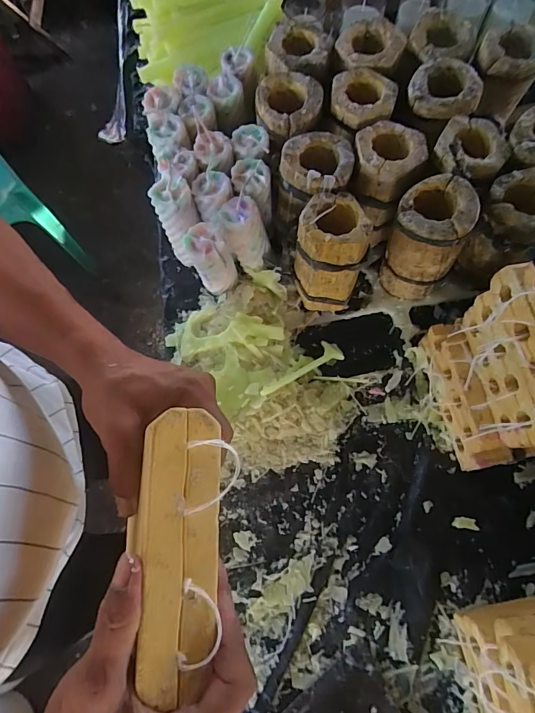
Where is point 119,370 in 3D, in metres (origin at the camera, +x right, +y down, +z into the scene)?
(-0.111, 0.010, 0.308)

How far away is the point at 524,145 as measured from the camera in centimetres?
52.1

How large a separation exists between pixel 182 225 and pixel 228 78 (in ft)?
0.78

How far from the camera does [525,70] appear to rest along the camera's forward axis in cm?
56.1

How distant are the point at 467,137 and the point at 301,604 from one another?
2.098ft

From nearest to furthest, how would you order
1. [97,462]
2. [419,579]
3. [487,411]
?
[487,411] → [419,579] → [97,462]

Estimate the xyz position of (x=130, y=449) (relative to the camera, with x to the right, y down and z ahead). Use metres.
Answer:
(-0.097, 0.066, 0.292)

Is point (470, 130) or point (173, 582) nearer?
point (173, 582)

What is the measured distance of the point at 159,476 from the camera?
0.24 meters

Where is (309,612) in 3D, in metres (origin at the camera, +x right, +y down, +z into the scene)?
(0.052, 0.316, 0.508)

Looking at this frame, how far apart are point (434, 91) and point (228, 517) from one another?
652 mm

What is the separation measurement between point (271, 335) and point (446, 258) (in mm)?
255

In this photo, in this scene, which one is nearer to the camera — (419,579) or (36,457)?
(36,457)

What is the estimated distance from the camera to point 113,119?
2.696ft

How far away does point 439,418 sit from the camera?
0.57 m

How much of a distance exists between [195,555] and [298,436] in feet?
1.11

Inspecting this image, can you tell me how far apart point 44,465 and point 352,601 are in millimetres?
401

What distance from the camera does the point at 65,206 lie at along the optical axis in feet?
5.69

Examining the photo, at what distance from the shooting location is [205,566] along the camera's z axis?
0.24 metres

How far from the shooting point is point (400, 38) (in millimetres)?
578

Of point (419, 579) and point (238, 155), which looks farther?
point (238, 155)

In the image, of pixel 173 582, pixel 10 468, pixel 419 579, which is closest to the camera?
pixel 173 582

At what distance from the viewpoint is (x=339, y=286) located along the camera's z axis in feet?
1.88
